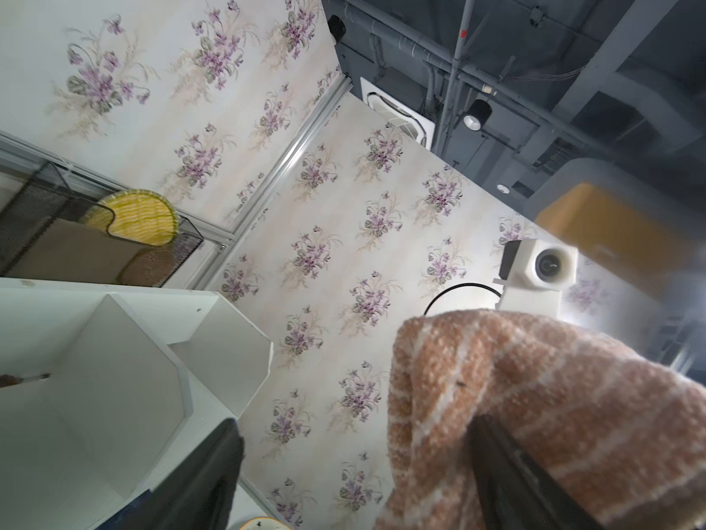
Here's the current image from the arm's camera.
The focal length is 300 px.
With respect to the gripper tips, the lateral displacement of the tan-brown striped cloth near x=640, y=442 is 8 cm right.
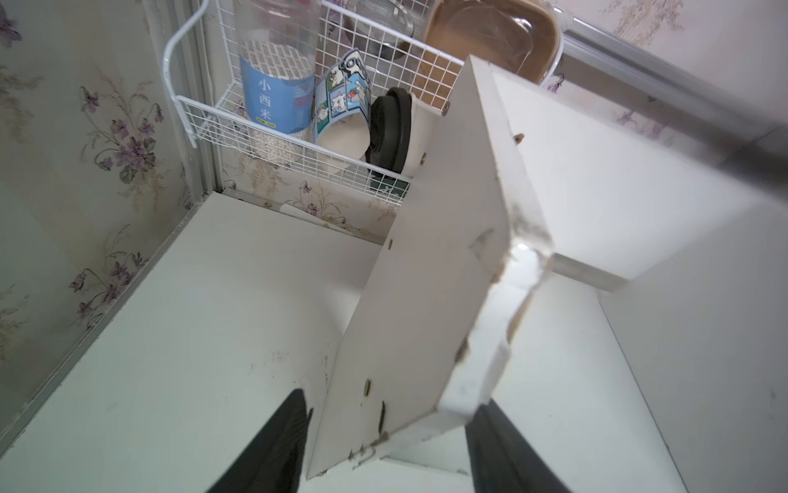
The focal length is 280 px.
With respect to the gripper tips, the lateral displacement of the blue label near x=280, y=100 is 9 cm left.
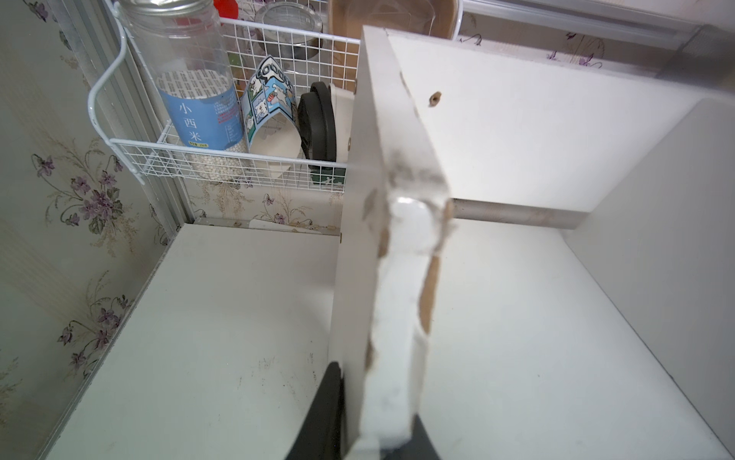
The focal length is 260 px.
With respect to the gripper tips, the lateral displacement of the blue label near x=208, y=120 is 13 cm left.
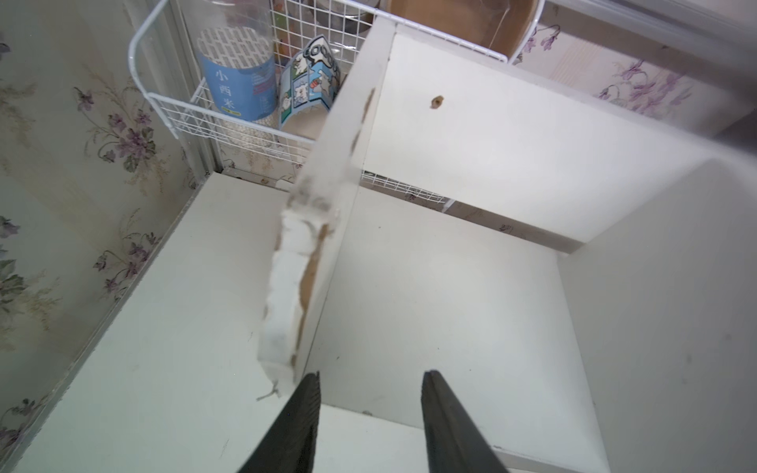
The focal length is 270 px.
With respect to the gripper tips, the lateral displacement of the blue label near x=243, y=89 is 11 cm left.
